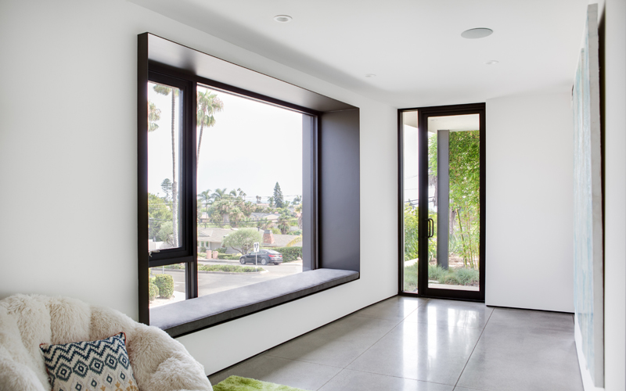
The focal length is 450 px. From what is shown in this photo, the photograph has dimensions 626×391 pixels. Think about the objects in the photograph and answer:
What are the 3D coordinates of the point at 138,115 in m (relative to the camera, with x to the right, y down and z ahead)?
(-1.03, -0.48, 2.66)

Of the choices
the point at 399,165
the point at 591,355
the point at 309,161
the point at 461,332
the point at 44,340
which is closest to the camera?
the point at 44,340

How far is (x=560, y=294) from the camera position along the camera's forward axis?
16.8 feet

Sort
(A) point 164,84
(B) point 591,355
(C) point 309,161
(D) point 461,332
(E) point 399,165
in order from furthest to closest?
(E) point 399,165, (C) point 309,161, (D) point 461,332, (A) point 164,84, (B) point 591,355

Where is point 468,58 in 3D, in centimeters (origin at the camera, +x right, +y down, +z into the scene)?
(133, -118, 384)

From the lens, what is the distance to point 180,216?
3.40 m

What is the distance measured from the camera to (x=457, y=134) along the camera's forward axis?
5.84m

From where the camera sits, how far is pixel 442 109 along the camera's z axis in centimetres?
585

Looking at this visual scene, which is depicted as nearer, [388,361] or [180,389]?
[180,389]

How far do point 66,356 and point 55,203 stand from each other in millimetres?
795

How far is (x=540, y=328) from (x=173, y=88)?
161 inches

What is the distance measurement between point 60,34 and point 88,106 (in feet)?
1.25

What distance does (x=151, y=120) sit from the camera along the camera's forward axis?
3225 millimetres

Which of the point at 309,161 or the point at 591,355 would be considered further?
the point at 309,161

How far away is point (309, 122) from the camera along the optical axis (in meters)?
5.13

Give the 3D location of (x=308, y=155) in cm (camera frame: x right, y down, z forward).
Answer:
(-5, -46, 509)

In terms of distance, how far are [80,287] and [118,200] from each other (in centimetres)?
52

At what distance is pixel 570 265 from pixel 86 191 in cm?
500

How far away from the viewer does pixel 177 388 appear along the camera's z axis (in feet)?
6.59

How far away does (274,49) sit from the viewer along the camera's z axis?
11.9ft

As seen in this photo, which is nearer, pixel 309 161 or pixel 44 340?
pixel 44 340

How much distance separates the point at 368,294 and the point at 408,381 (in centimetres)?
227

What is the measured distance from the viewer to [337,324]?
4.58 m
